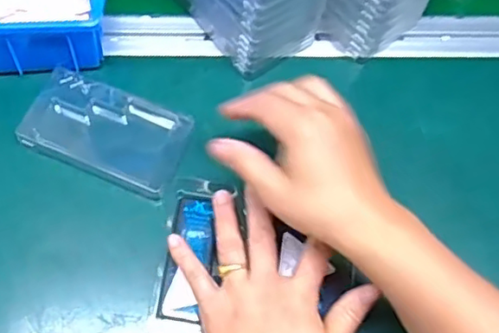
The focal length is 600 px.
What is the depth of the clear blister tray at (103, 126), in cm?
49.0
